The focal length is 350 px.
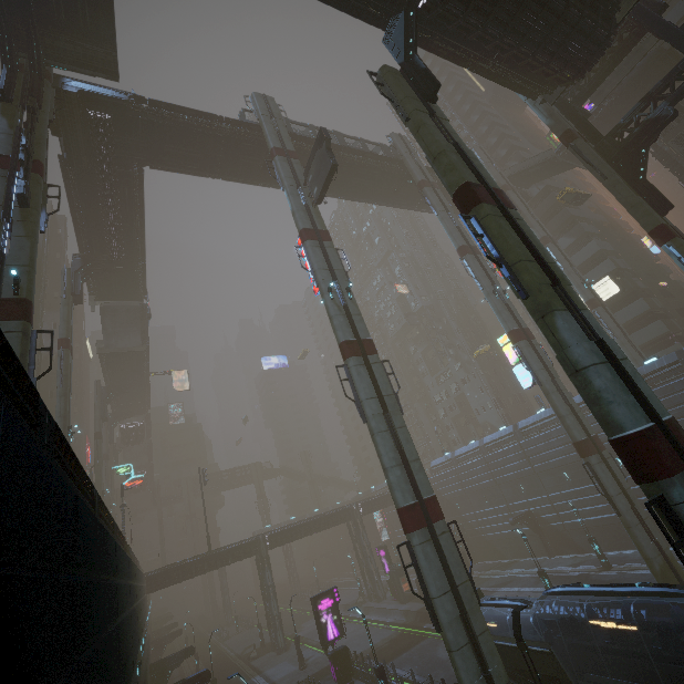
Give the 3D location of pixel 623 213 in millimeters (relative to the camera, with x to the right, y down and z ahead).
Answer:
(56502, -25928, 71327)

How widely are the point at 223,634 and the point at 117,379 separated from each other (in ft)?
142

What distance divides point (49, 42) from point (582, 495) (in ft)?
184

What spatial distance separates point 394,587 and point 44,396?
5443 centimetres

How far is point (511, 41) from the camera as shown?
17.5m

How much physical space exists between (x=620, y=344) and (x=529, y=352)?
1526cm

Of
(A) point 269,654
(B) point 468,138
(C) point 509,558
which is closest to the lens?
(A) point 269,654

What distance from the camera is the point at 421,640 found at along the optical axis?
32.8 meters

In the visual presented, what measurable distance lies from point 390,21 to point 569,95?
1871 cm

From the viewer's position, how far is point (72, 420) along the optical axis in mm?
68350

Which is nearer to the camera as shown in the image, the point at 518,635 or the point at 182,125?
the point at 518,635

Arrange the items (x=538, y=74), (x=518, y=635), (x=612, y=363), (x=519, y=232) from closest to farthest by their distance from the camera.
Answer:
(x=612, y=363) < (x=519, y=232) < (x=518, y=635) < (x=538, y=74)

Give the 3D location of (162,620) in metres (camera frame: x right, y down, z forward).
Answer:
(-34.29, 53.00, 67.49)

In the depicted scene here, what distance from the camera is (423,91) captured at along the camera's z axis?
47.1ft

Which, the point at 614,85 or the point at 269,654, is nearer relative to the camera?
the point at 614,85

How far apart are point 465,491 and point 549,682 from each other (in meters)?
36.0

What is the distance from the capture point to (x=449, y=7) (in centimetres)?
1537

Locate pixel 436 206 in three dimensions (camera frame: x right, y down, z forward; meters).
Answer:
(9.09, -13.05, 34.04)

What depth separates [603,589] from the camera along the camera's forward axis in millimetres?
14074

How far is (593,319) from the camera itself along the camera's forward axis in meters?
10.7

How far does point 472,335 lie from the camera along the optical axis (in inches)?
2824

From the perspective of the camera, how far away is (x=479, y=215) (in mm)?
11779

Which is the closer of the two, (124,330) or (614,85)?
(614,85)
